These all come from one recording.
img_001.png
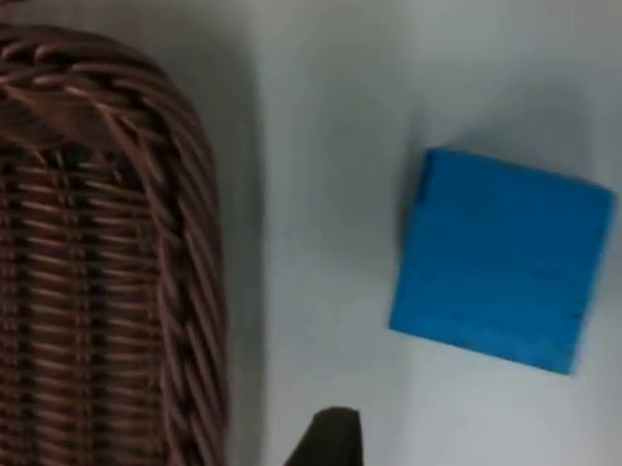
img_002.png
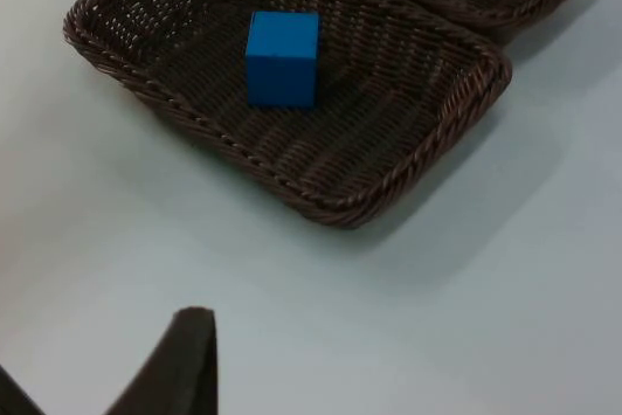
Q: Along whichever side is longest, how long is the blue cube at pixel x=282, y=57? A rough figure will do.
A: 3 inches
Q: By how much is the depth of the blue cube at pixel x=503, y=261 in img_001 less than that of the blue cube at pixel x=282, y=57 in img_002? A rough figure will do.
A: 11 inches
